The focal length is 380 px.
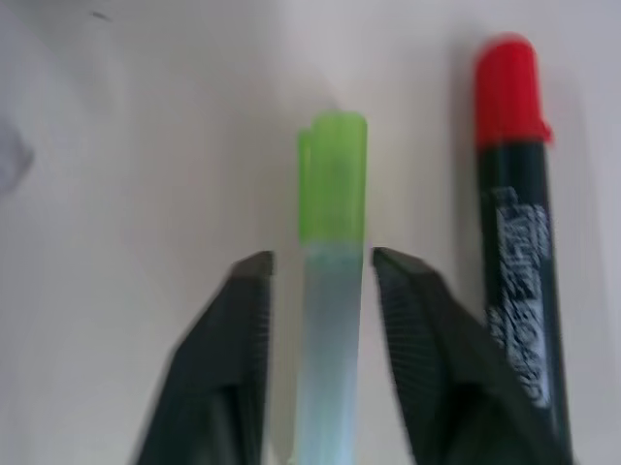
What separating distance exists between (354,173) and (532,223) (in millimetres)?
51

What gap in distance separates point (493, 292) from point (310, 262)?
5.3 centimetres

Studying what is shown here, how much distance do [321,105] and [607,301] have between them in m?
0.104

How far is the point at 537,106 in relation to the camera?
0.356ft

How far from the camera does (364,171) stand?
0.102 metres

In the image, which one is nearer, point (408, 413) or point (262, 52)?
point (408, 413)

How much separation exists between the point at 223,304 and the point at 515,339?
80 mm

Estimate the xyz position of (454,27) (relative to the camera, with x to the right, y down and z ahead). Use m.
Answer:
(0.049, -0.066, 0.122)

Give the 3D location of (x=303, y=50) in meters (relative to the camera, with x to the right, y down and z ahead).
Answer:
(0.000, -0.061, 0.128)

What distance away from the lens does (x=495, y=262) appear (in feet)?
0.354

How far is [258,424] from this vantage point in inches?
2.71

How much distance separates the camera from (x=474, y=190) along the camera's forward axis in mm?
119

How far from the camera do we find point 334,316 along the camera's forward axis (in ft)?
0.329

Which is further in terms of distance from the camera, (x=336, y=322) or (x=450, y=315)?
(x=336, y=322)

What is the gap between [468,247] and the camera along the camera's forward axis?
11.7 cm

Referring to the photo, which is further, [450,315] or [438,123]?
[438,123]

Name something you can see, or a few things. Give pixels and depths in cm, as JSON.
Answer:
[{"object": "light green marker", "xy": [332, 174], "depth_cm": 9.9}]

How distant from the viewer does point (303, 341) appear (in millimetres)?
104
